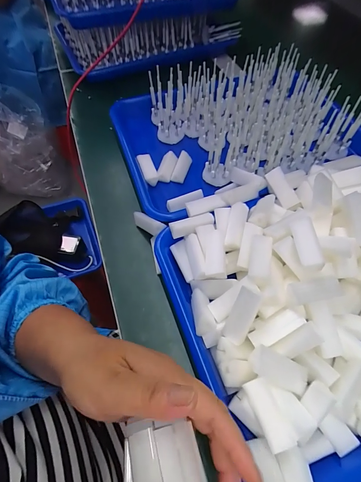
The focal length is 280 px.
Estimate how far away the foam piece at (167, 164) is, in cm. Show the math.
Endpoints: (172, 151), (161, 181)
Actual span ~ 4.4 cm
Span in the image = sqrt((172 - 161)**2 + (181 - 151)**2) = 32 px
Distance = focal length * actual span / span in the image = 280 * 4.4 / 32 = 38.5 cm
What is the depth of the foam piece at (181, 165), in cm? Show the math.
Endpoints: (187, 152), (175, 182)
Actual span ~ 4.3 cm
Span in the image = sqrt((187 - 175)**2 + (182 - 152)**2) = 32 px
Distance = focal length * actual span / span in the image = 280 * 4.3 / 32 = 37.6 cm
